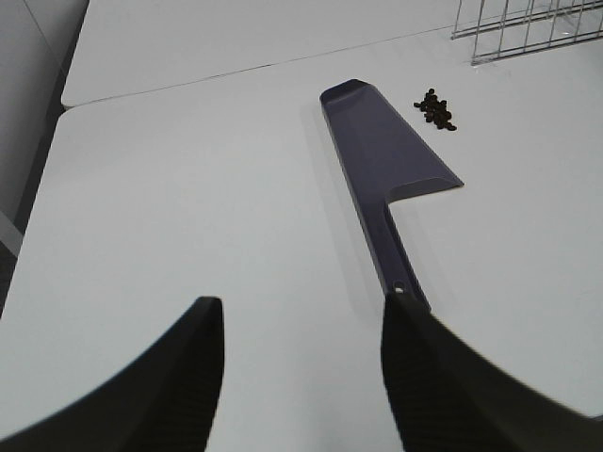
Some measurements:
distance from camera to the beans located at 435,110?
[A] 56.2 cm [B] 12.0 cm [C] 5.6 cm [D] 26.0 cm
A
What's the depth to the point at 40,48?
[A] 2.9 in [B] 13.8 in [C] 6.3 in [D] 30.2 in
D
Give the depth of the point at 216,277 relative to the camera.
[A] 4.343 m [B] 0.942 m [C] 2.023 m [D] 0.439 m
D
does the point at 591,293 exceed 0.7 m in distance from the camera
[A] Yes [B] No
B
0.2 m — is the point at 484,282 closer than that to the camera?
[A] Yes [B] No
B
